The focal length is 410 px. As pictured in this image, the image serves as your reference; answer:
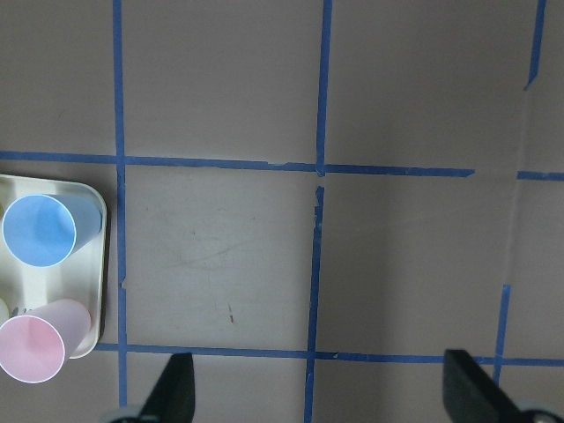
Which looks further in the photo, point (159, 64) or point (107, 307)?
point (107, 307)

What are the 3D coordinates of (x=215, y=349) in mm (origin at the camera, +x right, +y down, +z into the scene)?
(-88, 175, 524)

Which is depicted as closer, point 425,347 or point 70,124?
point 70,124

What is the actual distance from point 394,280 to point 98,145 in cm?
39.6

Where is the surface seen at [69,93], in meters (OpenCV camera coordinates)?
(-0.253, -0.140, 0.479)

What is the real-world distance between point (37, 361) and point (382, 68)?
20.47 inches

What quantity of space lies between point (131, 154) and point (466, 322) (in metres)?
0.465

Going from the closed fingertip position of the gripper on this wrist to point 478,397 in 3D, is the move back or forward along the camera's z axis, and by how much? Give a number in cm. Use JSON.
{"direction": "back", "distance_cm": 4.2}

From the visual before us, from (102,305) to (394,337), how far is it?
37.2 cm

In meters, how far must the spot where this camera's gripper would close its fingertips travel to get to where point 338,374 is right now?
0.403

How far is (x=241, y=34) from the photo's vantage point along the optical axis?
18.48 inches

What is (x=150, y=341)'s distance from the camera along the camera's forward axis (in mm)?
523

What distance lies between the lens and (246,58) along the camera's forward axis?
18.63 inches

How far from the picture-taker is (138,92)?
0.479 m

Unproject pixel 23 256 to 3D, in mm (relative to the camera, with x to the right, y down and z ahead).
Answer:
(-271, 44, 424)

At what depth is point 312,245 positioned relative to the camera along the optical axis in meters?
0.505

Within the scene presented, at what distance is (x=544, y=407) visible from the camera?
53.3 centimetres

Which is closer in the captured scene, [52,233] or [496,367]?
[52,233]

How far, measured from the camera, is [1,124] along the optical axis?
1.587 ft

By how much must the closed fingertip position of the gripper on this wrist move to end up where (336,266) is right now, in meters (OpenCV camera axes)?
(0.052, 0.009, 0.348)

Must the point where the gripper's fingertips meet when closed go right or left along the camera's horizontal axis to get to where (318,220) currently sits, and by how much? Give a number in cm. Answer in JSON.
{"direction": "right", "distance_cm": 2.9}

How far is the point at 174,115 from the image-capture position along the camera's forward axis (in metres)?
0.482

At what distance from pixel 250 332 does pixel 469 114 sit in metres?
0.377

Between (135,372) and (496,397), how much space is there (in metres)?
0.510

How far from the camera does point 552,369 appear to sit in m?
0.528
